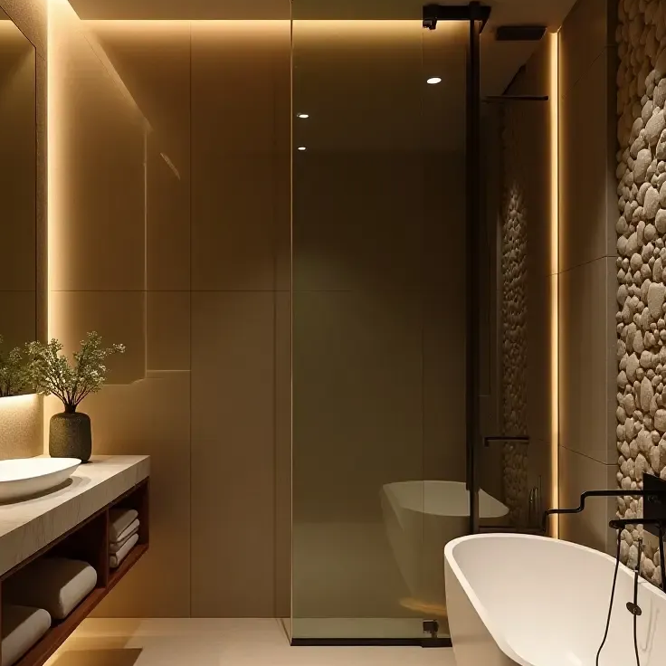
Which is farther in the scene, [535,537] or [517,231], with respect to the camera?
[517,231]

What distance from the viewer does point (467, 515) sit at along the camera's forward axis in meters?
3.42

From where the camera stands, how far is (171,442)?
3588 millimetres

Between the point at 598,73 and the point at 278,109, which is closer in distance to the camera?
the point at 598,73

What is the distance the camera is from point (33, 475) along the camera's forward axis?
226 centimetres

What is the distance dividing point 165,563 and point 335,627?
0.94 m

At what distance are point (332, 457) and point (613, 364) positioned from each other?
128 cm

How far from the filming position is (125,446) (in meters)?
3.58

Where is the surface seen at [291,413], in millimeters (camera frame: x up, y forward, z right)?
(-395, 3465, -204)

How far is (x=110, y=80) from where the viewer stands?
144 inches

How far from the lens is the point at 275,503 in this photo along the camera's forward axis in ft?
11.8

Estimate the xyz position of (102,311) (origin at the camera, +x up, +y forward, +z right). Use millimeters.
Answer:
(109, 3597, -1185)

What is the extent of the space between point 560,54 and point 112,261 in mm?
2469

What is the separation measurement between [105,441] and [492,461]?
198cm

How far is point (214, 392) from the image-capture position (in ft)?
11.9

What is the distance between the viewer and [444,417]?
11.3 ft

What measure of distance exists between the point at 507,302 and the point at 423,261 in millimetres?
540

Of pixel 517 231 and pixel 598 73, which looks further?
pixel 517 231

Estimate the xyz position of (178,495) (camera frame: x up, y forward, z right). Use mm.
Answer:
(-838, 3571, -797)

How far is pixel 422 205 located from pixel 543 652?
6.62ft

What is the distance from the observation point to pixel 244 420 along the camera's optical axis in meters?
3.62
